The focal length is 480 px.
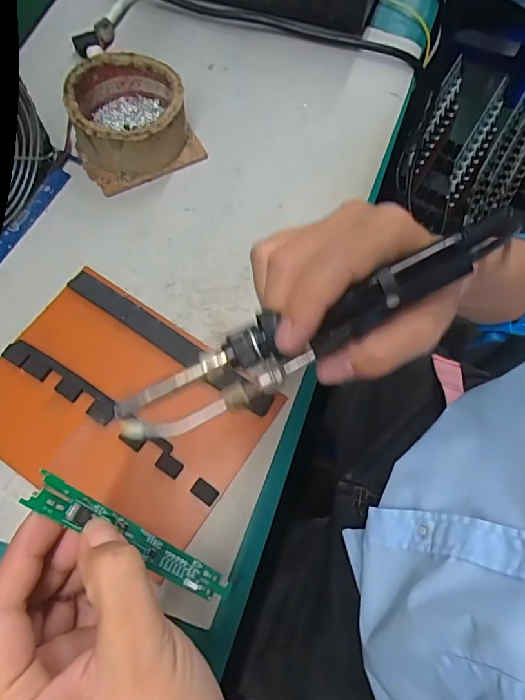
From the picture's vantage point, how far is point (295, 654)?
0.450 meters

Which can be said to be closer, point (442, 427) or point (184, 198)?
point (184, 198)

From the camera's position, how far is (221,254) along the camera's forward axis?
0.352 m

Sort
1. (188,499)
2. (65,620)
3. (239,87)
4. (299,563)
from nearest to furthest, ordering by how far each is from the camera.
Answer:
(65,620), (188,499), (239,87), (299,563)

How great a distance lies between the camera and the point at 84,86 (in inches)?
14.32

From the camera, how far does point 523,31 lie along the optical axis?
947 mm

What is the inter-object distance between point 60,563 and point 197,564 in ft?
0.204

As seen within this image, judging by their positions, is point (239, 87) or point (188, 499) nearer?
point (188, 499)

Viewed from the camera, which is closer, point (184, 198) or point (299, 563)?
point (184, 198)

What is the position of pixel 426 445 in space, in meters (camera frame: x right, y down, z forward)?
(0.139, 0.080, 0.408)

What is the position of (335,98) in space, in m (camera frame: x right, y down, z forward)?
(0.061, -0.212, 0.408)

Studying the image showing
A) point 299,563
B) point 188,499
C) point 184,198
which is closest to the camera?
point 188,499

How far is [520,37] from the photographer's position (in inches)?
37.96

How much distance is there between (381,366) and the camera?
0.760ft

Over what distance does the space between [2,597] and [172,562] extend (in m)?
0.073

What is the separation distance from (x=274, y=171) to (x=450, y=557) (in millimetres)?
309

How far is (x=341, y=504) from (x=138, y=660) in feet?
1.135

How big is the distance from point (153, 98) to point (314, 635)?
1.629ft

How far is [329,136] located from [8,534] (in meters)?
0.366

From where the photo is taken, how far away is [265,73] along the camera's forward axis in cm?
41.2

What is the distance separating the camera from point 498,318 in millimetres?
346

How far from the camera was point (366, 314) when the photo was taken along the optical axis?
0.746 ft

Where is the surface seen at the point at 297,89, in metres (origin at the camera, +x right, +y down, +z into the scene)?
(0.029, -0.219, 0.406)
